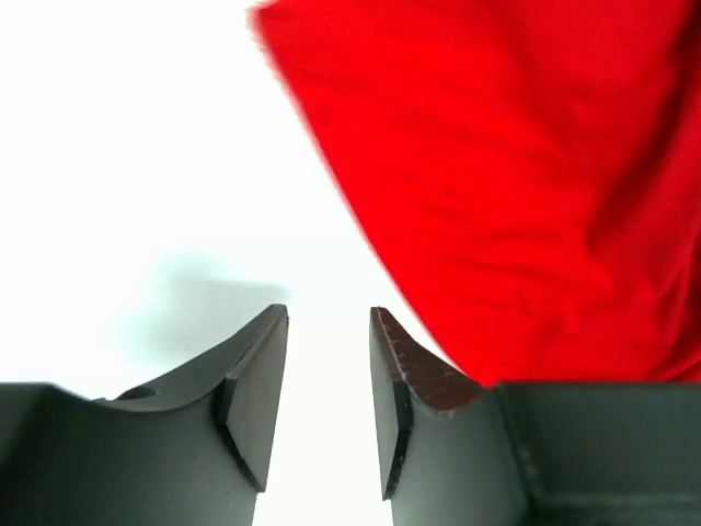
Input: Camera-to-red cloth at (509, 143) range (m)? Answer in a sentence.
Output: The distance between the camera and the red cloth at (509, 143) comes out to 0.21 meters.
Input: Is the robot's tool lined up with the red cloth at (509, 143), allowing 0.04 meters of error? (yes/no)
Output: No
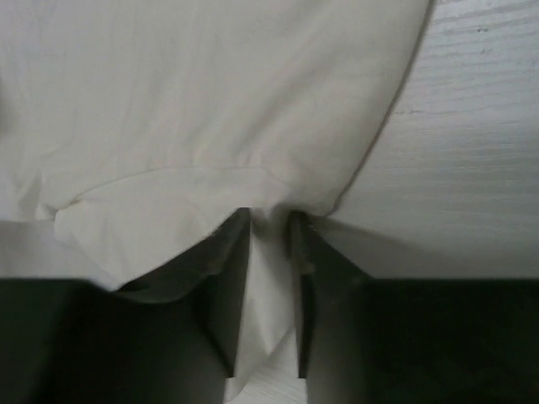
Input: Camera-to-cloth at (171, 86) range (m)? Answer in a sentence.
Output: The distance between the camera and the cloth at (171, 86) comes out to 0.18 meters.
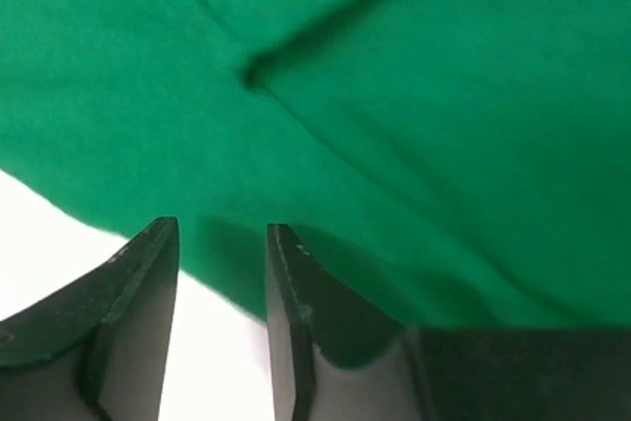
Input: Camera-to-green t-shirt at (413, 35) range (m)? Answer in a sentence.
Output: The distance between the camera and the green t-shirt at (413, 35) comes out to 0.13 meters.
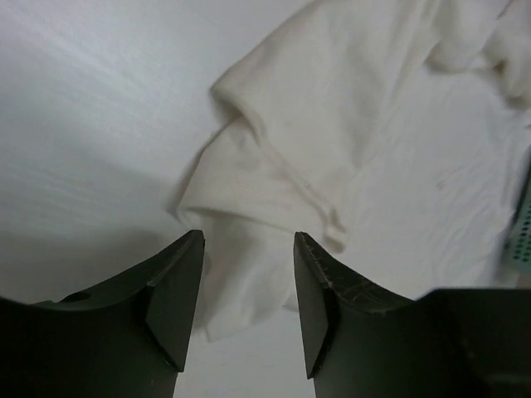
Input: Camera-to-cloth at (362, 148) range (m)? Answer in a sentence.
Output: The distance between the camera and the cloth at (362, 148) comes out to 0.26 meters.
